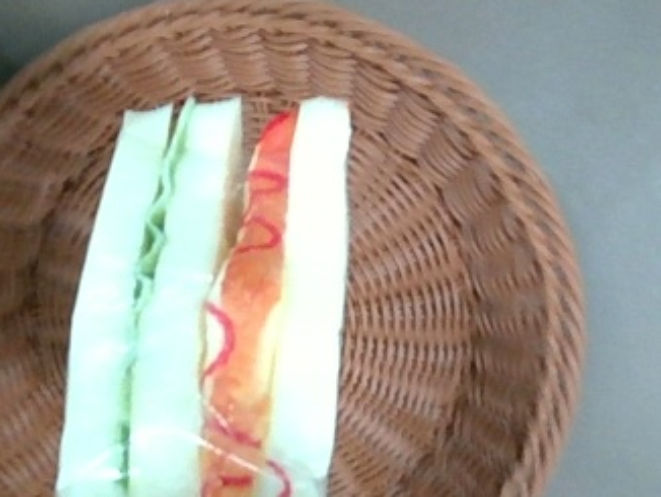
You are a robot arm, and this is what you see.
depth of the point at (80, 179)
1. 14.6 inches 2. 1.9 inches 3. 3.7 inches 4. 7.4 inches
1. 14.6 inches
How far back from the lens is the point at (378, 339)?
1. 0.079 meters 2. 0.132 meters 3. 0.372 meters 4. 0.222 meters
3. 0.372 meters
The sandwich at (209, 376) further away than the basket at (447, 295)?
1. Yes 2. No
2. No
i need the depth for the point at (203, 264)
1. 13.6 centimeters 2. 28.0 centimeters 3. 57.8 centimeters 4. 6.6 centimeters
1. 13.6 centimeters
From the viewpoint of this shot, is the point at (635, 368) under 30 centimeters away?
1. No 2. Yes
1. No
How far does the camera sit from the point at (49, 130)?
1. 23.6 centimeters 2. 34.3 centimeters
2. 34.3 centimeters
